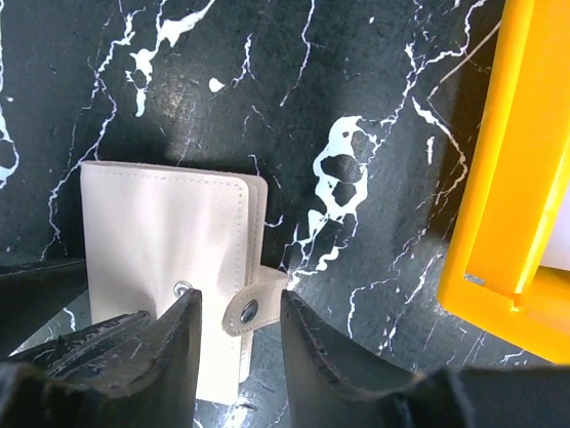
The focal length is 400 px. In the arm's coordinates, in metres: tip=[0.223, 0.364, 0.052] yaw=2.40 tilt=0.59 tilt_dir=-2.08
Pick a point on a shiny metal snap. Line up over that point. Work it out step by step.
Shiny metal snap: at (250, 310)
Where the gripper would land: (244, 298)
Offset right in the image ≈ 0.002 m
Offset up in the image ≈ -0.006 m
Image right, in the arm's axes = (cos(yaw), sin(yaw)) = (cos(2.40), sin(2.40)) = (-0.737, 0.675)
Image up, in the arm's axes = (-sin(yaw), cos(yaw)) = (-0.675, -0.737)
Move = offset right · image right + offset up · image up = 0.002 · (-0.737, 0.675) + (-0.006) · (-0.675, -0.737) = (0.003, 0.006) m
New position = tip + move = (0.223, 0.364) + (0.003, 0.006) = (0.226, 0.370) m
Distance to move = √(0.003² + 0.006²) = 0.007 m
Lined up to begin with (within 0.02 m)? 0.007 < 0.02, so yes
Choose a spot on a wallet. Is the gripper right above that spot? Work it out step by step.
Wallet: at (168, 231)
Where the gripper would land: (244, 298)
Offset right in the image ≈ -0.032 m
Offset up in the image ≈ 0.022 m
Image right, in the arm's axes = (cos(yaw), sin(yaw)) = (cos(2.40), sin(2.40)) = (-0.737, 0.675)
Image up, in the arm's axes = (-sin(yaw), cos(yaw)) = (-0.675, -0.737)
Move = offset right · image right + offset up · image up = -0.032 · (-0.737, 0.675) + 0.022 · (-0.675, -0.737) = (0.009, -0.038) m
New position = tip + move = (0.223, 0.364) + (0.009, -0.038) = (0.232, 0.326) m
Distance to move = √(0.009² + (-0.038)²) = 0.039 m
Lined up (within 0.02 m)? 0.039 ≥ 0.02, so no
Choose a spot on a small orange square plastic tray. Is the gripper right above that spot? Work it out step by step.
Small orange square plastic tray: at (494, 284)
Where the gripper would land: (244, 298)
Offset right in the image ≈ 0.087 m
Offset up in the image ≈ 0.010 m
Image right, in the arm's axes = (cos(yaw), sin(yaw)) = (cos(2.40), sin(2.40)) = (-0.737, 0.675)
Image up, in the arm's axes = (-sin(yaw), cos(yaw)) = (-0.675, -0.737)
Move = offset right · image right + offset up · image up = 0.087 · (-0.737, 0.675) + 0.010 · (-0.675, -0.737) = (-0.071, 0.051) m
New position = tip + move = (0.223, 0.364) + (-0.071, 0.051) = (0.152, 0.415) m
Distance to move = √((-0.071)² + 0.051²) = 0.087 m
Lined up (within 0.02 m)? 0.087 ≥ 0.02, so no
